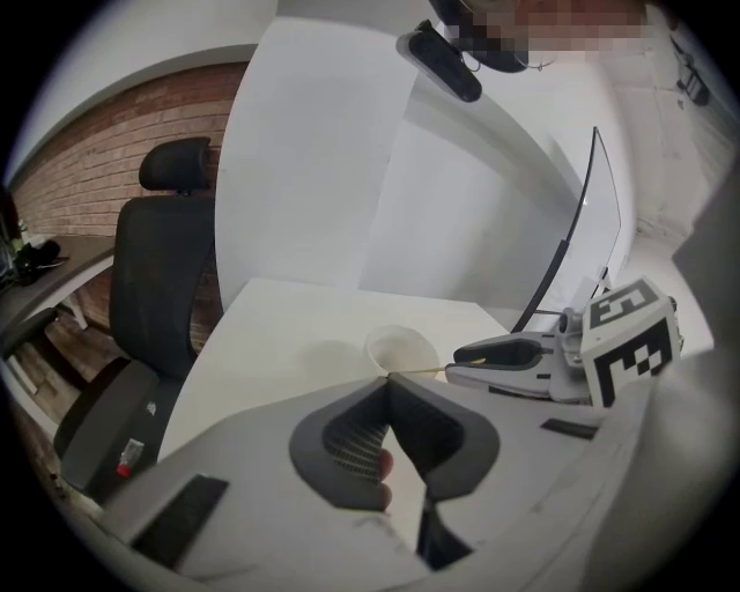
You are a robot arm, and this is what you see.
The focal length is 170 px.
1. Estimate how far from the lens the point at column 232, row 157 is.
around 26.7 cm
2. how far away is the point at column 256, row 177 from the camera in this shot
around 30.5 cm
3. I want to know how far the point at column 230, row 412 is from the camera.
around 14.9 cm
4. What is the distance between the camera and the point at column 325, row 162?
around 32.4 cm
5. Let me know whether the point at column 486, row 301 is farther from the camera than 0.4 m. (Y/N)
Y
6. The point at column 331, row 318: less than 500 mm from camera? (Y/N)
Y
